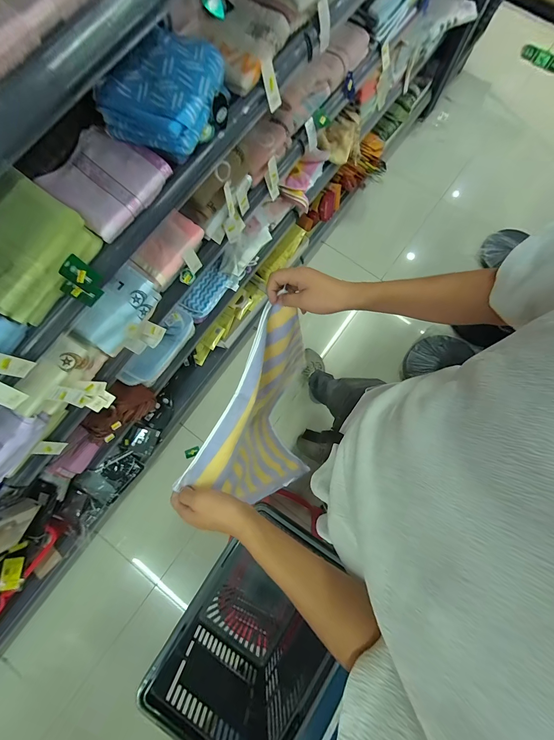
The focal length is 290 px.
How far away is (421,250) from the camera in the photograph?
1.749 metres

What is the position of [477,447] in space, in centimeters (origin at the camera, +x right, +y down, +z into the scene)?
(16.3, 6.3, 23.6)

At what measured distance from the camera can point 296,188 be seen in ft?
3.702

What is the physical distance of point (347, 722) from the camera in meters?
0.269

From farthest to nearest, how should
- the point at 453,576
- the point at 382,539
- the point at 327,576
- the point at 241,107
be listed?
1. the point at 241,107
2. the point at 327,576
3. the point at 382,539
4. the point at 453,576

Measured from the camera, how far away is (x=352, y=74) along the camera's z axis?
3.041 ft

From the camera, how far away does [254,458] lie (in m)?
0.591

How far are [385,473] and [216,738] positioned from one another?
2.610 ft

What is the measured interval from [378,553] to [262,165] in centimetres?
93.6

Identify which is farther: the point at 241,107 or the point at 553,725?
the point at 241,107

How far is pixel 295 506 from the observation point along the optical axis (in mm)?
1412

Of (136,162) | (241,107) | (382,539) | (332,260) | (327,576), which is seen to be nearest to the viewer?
(382,539)

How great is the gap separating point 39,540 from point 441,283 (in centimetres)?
162.4

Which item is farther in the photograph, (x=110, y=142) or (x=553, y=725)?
(x=110, y=142)

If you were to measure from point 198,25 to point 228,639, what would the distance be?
1.532 m

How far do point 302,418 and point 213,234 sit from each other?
1.034 metres

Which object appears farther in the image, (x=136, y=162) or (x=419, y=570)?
(x=136, y=162)

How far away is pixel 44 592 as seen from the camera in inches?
51.80

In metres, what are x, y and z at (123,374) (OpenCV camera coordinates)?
(-0.505, 0.014, 0.953)

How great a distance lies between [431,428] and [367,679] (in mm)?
252

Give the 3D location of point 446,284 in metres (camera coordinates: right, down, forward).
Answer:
(0.229, -0.116, 0.392)

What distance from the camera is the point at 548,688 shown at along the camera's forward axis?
13.8cm

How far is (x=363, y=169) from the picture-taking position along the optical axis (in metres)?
1.484
